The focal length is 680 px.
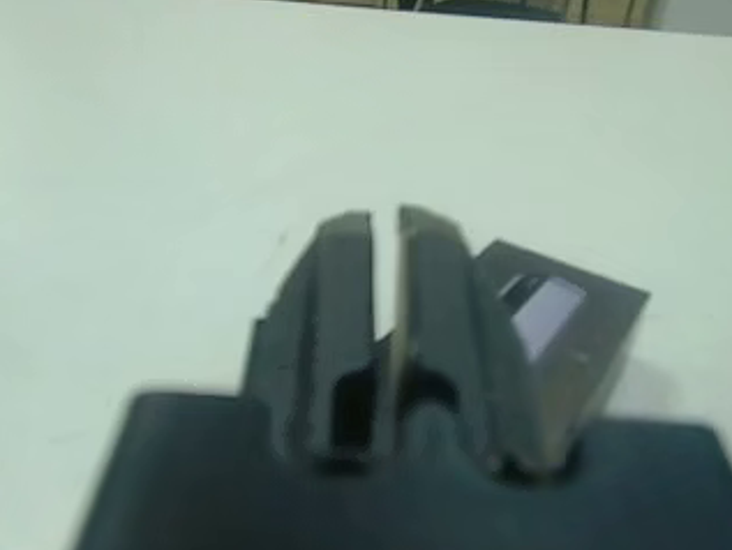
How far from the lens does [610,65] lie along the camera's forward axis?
53.7 cm

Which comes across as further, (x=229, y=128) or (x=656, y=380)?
(x=229, y=128)

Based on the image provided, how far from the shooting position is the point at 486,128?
0.389m

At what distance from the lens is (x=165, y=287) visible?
23.0cm

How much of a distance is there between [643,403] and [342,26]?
18.59 inches

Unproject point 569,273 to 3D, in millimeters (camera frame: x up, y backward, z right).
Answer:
(0, -204, 61)

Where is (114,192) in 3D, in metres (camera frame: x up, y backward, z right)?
(0.035, -0.289, -0.106)

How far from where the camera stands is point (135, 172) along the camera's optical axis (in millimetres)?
308

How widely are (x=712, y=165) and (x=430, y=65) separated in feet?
0.706

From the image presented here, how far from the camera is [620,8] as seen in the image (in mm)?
2841

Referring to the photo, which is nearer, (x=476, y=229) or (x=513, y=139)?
(x=476, y=229)

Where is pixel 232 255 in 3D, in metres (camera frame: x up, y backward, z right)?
(0.007, -0.251, -0.049)

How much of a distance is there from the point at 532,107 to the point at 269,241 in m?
0.236

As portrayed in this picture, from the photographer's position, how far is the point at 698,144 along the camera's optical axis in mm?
392

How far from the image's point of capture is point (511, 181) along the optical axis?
1.074 ft

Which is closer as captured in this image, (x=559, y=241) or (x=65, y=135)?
(x=559, y=241)

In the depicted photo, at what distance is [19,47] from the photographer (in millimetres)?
465

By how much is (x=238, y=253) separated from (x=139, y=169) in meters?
0.089

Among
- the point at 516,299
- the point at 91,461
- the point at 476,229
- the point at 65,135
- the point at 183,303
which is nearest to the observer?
the point at 91,461

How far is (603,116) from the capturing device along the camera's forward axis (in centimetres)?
42.2

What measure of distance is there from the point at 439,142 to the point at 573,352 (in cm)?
21.6

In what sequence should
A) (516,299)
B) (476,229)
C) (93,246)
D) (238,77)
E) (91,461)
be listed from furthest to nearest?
(238,77), (476,229), (93,246), (516,299), (91,461)
